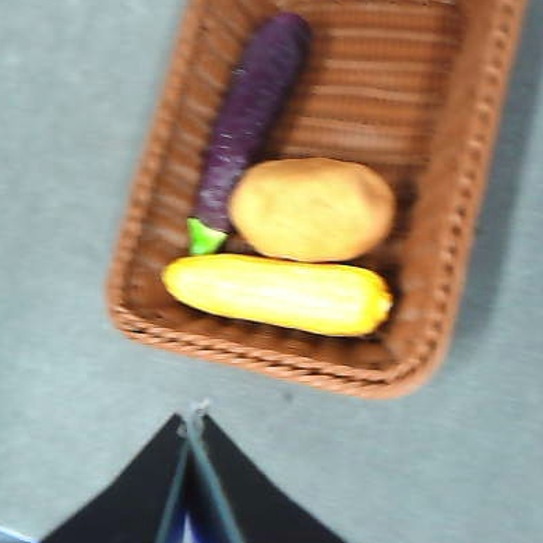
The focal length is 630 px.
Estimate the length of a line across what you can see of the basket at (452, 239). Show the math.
Actual span: about 19.2 cm
Edges: (154, 118), (482, 193)
Span in the image = sqrt((482 - 154)^2 + (193 - 118)^2) = 336 px
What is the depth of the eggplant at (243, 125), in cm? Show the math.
Actual span: about 13.9 cm
Edges: (200, 221), (293, 15)
Span in the image = sqrt((293 - 200)^2 + (221 - 15)^2) = 226 px
Depth = focal length * actual span / span in the image = 630 * 13.9 / 226 = 38.7 cm
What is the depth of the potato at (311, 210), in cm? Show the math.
Actual span: about 9.3 cm
Edges: (228, 210), (395, 210)
Span in the image = 395 - 228 = 167 px
Depth = focal length * actual span / span in the image = 630 * 9.3 / 167 = 35.1 cm
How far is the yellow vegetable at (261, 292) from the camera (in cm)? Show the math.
Actual span: about 13.2 cm
Edges: (163, 282), (391, 306)
Span in the image = sqrt((391 - 163)^2 + (306 - 282)^2) = 229 px
Depth = focal length * actual span / span in the image = 630 * 13.2 / 229 = 36.3 cm
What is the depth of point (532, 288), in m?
0.359
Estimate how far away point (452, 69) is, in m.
0.389
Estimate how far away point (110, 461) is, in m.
0.415
